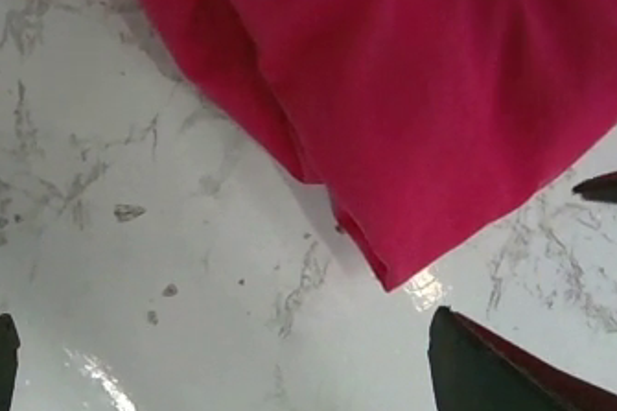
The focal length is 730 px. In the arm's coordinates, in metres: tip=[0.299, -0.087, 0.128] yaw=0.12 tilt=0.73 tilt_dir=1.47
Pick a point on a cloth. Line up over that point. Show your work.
Cloth: pixel (428, 54)
Spot straight below the gripper: (159, 237)
Gap right in the image ≈ 0.087 m
Gap up in the image ≈ 0.064 m
Image right, in the arm's axes = (cos(yaw), sin(yaw)) = (cos(0.12), sin(0.12)) = (0.993, 0.120)
Image up, in the arm's axes = (-sin(yaw), cos(yaw)) = (-0.120, 0.993)
Move = gap right × image right + gap up × image up = 0.087 × (0.993, 0.120) + 0.064 × (-0.120, 0.993) = (0.079, 0.074) m
New position = tip + move = (0.299, -0.087) + (0.079, 0.074) = (0.378, -0.013) m
Distance to move = √(0.079² + 0.074²) = 0.108 m
Already lined up (within 0.02 m)? 0.108 ≥ 0.02, so no
